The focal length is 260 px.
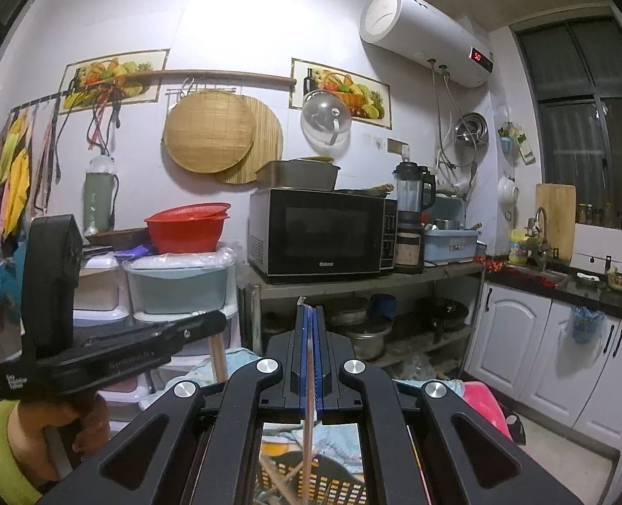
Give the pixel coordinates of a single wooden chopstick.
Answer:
(307,431)

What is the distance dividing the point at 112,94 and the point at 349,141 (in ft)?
3.773

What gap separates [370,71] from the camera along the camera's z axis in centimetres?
116.9

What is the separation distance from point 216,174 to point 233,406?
1.041 metres

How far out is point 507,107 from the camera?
1285mm

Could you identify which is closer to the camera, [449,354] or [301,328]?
[301,328]

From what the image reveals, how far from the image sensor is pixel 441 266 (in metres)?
1.099

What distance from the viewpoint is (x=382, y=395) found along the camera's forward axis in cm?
6.5

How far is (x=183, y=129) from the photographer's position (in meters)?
0.865

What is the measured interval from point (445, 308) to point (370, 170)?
83.6 centimetres

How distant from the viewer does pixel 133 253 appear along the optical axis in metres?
0.639

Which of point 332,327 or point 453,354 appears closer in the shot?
point 332,327

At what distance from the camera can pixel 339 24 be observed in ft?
3.452

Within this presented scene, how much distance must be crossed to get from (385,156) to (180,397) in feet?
4.596

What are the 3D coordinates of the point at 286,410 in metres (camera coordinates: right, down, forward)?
(-0.007, 0.046, 0.066)

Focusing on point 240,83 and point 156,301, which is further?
point 240,83

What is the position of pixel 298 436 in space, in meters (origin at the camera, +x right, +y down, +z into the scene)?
(-0.023, 0.352, 0.414)

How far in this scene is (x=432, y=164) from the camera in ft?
4.579
